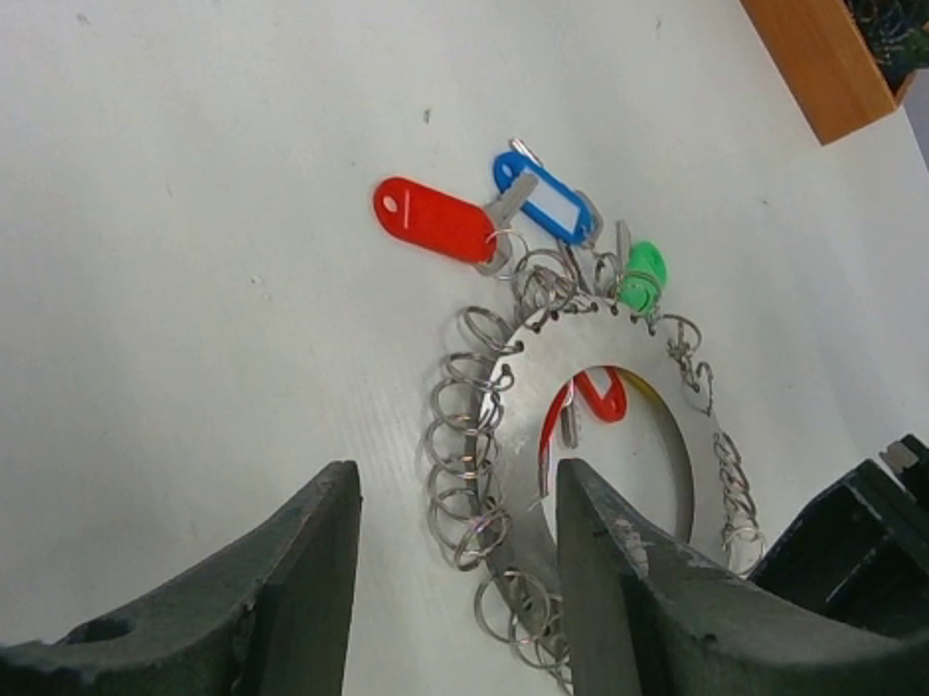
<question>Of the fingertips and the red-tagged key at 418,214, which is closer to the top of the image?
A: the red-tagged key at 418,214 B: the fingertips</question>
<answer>A</answer>
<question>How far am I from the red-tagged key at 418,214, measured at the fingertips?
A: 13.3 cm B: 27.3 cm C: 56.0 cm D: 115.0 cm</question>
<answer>A</answer>
